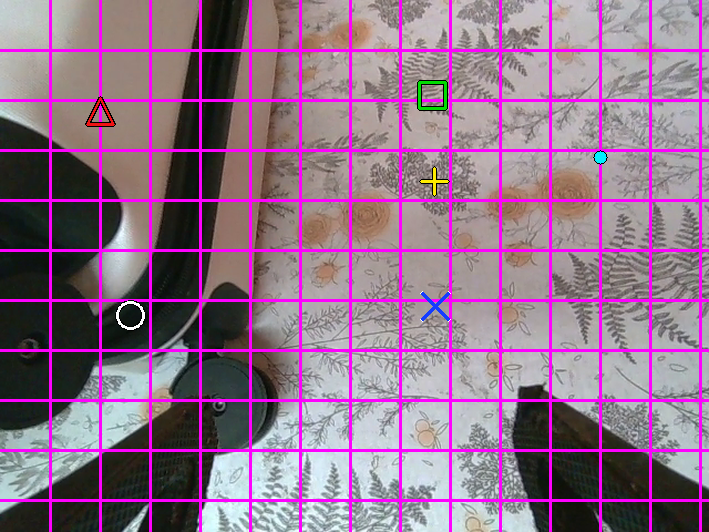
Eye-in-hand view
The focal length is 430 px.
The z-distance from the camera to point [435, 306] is 11.6 inches.
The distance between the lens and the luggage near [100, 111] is 7.4 inches.
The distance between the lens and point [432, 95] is 14.2 inches.
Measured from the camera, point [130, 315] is 8.3 inches away.
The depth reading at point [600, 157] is 12.1 inches.
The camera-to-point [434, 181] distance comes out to 13.0 inches.
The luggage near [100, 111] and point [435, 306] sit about 8.7 inches from each other.
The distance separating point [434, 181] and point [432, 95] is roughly 3.3 inches.
